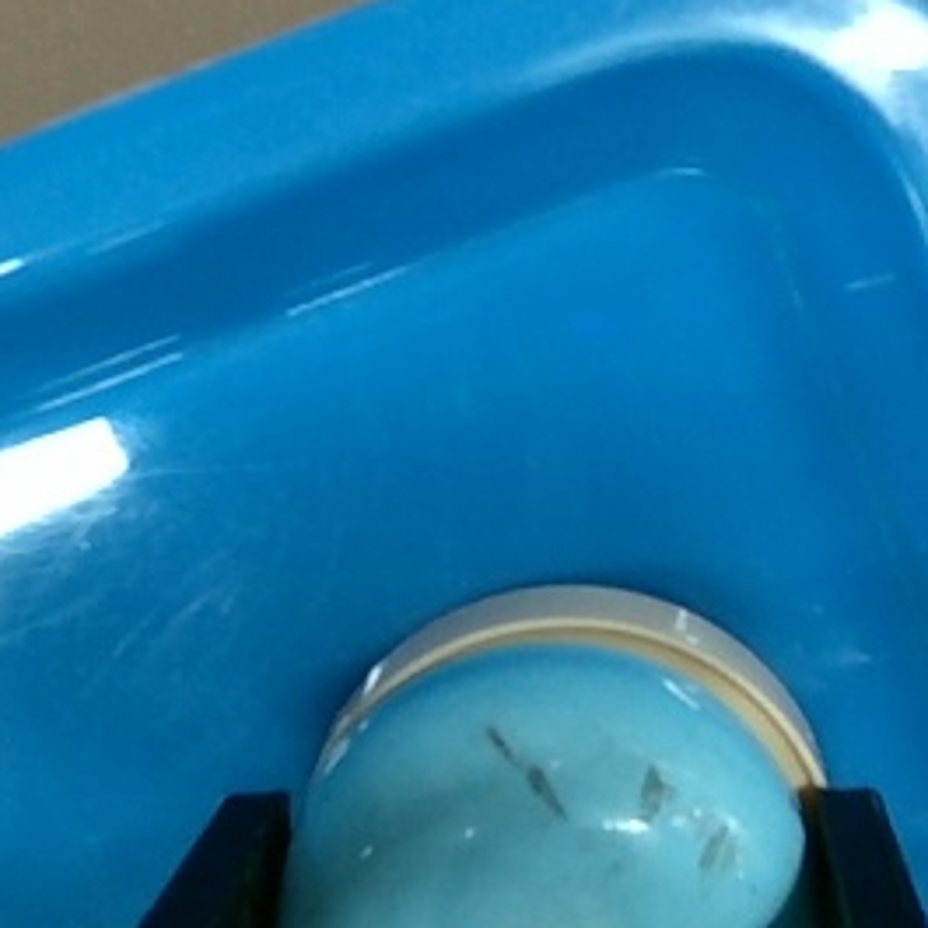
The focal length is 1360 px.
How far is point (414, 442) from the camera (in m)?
0.164
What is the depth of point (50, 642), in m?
0.166
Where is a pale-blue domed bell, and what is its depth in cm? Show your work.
Pixel: (551, 849)
Endpoints: (285, 887), (814, 887)
Size in the image = 814 − 285 = 529 px
True size ≈ 5.3 cm
Depth = focal length × true size / size in the image = 1360 × 5.3 / 529 = 13.6 cm
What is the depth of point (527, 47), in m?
0.132
